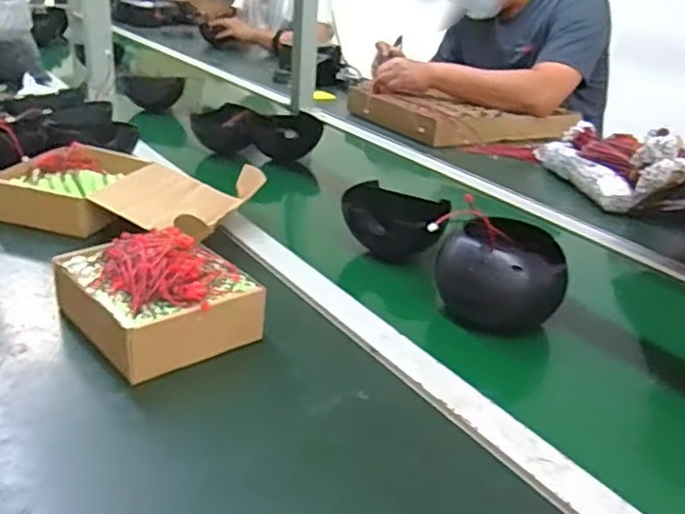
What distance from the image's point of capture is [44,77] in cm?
158.0

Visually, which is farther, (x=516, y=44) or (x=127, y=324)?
(x=516, y=44)

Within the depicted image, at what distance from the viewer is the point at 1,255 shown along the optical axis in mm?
779

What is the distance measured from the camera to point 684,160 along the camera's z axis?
1.008 metres

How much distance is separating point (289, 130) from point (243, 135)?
83 mm

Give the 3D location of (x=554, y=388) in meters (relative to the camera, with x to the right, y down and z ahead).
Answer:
(0.312, 0.194, 1.002)

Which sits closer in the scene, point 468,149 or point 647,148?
point 647,148

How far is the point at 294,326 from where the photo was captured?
26.54 inches

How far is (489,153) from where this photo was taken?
1.322 m

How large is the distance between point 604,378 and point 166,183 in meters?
0.665

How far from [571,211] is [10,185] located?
902mm

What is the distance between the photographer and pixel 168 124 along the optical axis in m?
1.532

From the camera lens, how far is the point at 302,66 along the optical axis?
1.485 m

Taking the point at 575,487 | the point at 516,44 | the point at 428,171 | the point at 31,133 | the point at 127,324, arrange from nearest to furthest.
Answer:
the point at 575,487 < the point at 127,324 < the point at 31,133 < the point at 428,171 < the point at 516,44

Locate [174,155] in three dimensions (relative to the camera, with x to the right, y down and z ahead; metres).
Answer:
(-0.384, -0.232, 1.565)

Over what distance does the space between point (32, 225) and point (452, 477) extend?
608 millimetres

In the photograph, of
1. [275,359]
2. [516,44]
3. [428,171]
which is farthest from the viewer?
[516,44]

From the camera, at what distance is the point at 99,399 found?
0.552 metres

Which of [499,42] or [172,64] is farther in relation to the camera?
[172,64]

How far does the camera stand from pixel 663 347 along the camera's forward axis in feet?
3.017

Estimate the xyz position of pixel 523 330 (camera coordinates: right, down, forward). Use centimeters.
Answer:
(18.9, 7.7, 70.8)

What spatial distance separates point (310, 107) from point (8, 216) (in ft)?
2.743

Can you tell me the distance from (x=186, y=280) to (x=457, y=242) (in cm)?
27.6
